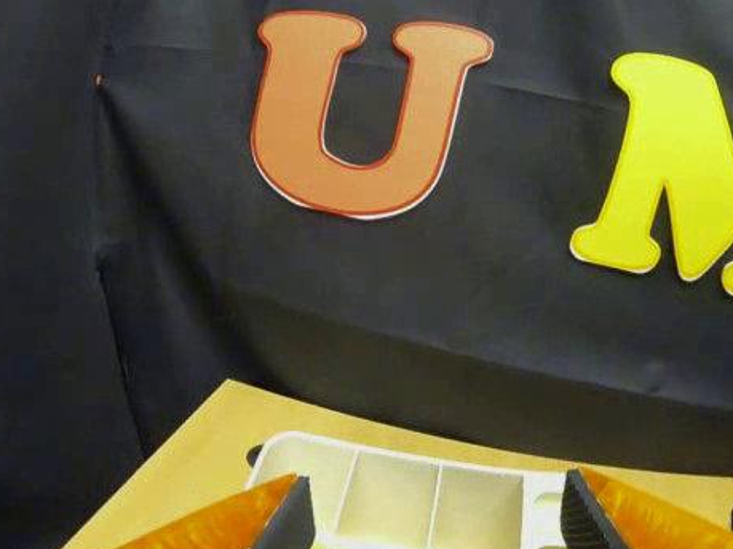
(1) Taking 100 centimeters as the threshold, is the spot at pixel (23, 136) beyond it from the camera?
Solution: Nope
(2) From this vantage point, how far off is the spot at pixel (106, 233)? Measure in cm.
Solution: 75.1 centimeters
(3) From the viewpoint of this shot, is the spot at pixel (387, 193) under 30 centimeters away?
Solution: Nope
